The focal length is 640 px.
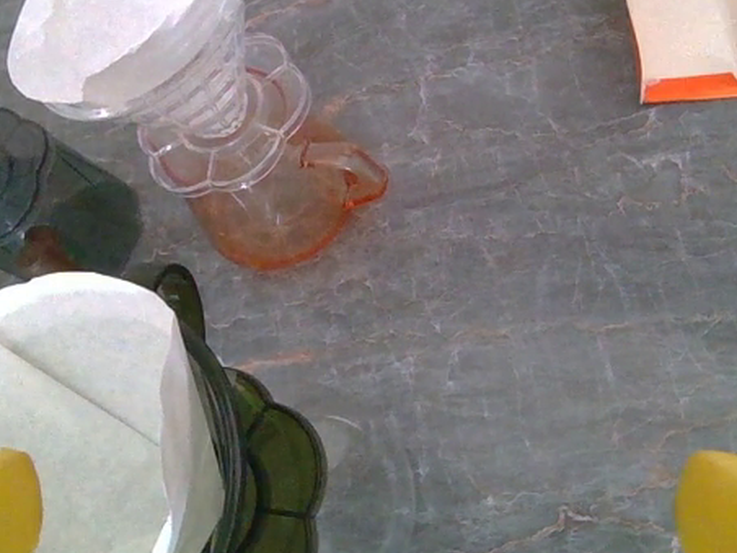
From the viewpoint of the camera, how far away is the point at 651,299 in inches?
12.78

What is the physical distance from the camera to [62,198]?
366 millimetres

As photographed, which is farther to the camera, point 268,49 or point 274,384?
point 274,384

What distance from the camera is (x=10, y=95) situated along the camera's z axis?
1.712 ft

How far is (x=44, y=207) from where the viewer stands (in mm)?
337

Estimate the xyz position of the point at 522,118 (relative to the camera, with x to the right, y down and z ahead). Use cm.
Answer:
(9.2, -9.5, 37.9)

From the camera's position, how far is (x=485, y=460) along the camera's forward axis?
32.2cm

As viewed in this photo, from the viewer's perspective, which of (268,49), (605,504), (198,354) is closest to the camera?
(198,354)

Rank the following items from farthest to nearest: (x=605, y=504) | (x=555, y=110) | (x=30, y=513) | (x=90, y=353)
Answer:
(x=555, y=110) > (x=605, y=504) > (x=90, y=353) > (x=30, y=513)

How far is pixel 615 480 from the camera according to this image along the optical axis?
0.993 ft

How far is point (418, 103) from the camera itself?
0.403 m

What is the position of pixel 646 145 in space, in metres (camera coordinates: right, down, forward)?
(0.154, -0.073, 0.352)

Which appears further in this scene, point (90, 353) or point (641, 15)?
point (641, 15)

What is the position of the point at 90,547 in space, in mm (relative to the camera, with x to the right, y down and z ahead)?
(-88, 85, 203)

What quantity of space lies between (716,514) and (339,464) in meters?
0.270

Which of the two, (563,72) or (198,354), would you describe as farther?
(563,72)

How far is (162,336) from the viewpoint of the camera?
0.554ft

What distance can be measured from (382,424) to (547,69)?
9.19 inches

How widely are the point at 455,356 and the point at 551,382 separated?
50mm

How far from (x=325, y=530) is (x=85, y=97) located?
23.6 centimetres

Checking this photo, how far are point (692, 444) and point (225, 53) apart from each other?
10.64 inches

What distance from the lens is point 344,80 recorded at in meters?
0.426
